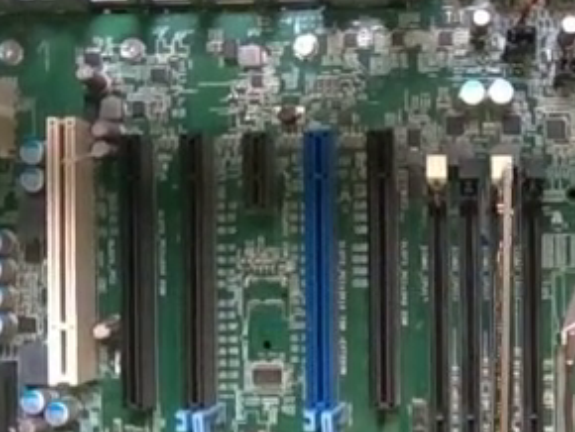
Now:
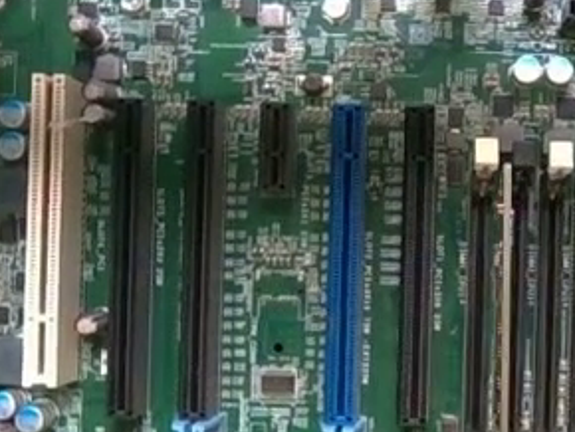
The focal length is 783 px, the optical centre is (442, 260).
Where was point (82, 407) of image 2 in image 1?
[101, 401]
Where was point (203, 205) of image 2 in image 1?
[196, 223]
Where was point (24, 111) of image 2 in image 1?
[42, 150]
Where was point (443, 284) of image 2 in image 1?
[408, 284]
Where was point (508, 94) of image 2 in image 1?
[459, 114]
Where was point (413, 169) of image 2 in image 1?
[375, 185]
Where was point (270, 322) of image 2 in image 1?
[259, 322]
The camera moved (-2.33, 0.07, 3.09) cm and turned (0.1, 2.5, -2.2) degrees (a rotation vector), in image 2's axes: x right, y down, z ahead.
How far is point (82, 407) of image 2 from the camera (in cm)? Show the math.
Match in image 1: (101, 401)
Lens distortion: small
Corrected for the turn = (101, 401) rotated by (-0.1, -2.5, 2.2) degrees = (54, 391)
Disparity in x = 54 − 82 = -28 px
Pixels from centre = 54 − 442 = -388 px
Depth = (focal length × move right − pixels from centre × move ahead) / disparity = (783 × (-2.33) − (-388) × 3.09) / (-28) = (-1824.39 − (-1198.92)) / (-28) = -625.47 / (-28) = 22.3 cm
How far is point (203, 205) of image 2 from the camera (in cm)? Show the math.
Match in image 1: (196, 223)
Lens distortion: small
Corrected for the turn = (196, 223) rotated by (-0.1, -2.5, 2.2) degrees = (160, 214)
Disparity in x = 160 − 203 = -43 px
Pixels from centre = 160 − 442 = -282 px
Depth = (focal length × move right − pixels from centre × move ahead) / disparity = (783 × (-2.33) − (-282) × 3.09) / (-43) = (-1824.39 − (-871.38)) / (-43) = -953.01 / (-43) = 22.2 cm
